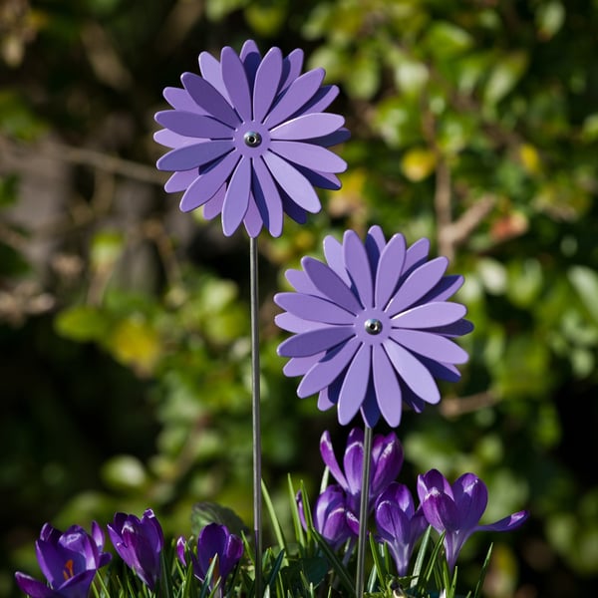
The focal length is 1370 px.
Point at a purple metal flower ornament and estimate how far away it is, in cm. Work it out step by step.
Pixel: (372, 326)
Opposite edges: (364, 420), (380, 228)
Size in pixels = sqrt((380 - 364)^2 + (420 - 228)^2) = 193 px
True size: about 9.4 cm
Depth = focal length * true size / size in pixels = 1370 * 9.4 / 193 = 66.7 cm
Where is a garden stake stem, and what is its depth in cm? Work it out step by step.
Pixel: (255, 408)
Opposite edges: (252, 237), (258, 596)
Size in pixels = sqrt((258 - 252)^2 + (596 - 237)^2) = 359 px
True size: about 18.2 cm
Depth = focal length * true size / size in pixels = 1370 * 18.2 / 359 = 69.5 cm
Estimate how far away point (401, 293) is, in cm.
67.6
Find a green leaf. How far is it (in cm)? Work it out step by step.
Pixel: (215, 517)
Opposite edges: (191, 513), (248, 528)
Size in pixels = sqrt((248 - 191)^2 + (528 - 513)^2) = 59 px
True size: about 3.5 cm
Depth = focal length * true size / size in pixels = 1370 * 3.5 / 59 = 81.3 cm
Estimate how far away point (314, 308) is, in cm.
66.9
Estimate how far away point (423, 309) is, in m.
0.67
